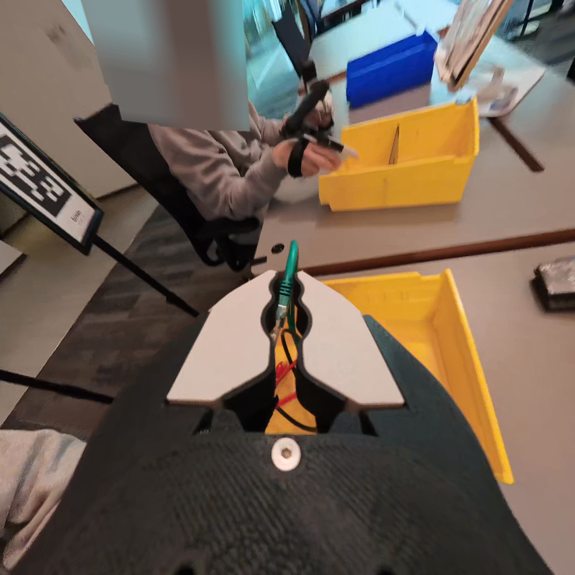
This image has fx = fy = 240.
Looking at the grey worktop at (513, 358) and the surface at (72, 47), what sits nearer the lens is the grey worktop at (513, 358).
